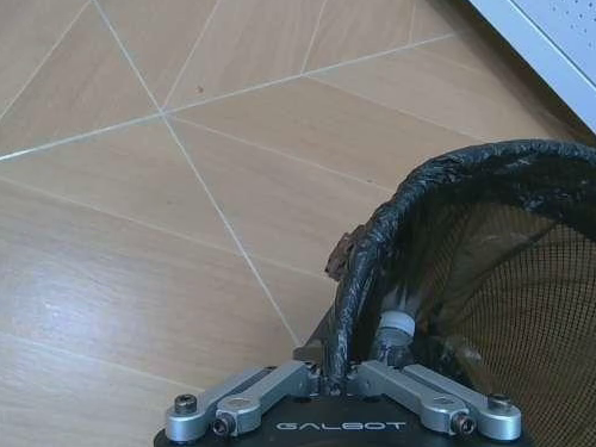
Operator: How do pixel (374, 202) and pixel (513, 42) compare, which is closer to the camera?
Robot: pixel (374, 202)
Operator: depth from camera for pixel (215, 199)
Report lengths in cm.
Robot: 50.2
Operator: Is it pixel (297, 157) or pixel (19, 391) that's farther from the camera?
Robot: pixel (297, 157)
Operator: How much distance separates the camera from pixel (84, 54)? Report lengths in cm.
Robot: 55.3
Operator: Let me check the distance from pixel (513, 42) to pixel (74, 6). Report lengths in cm.
Robot: 58.9
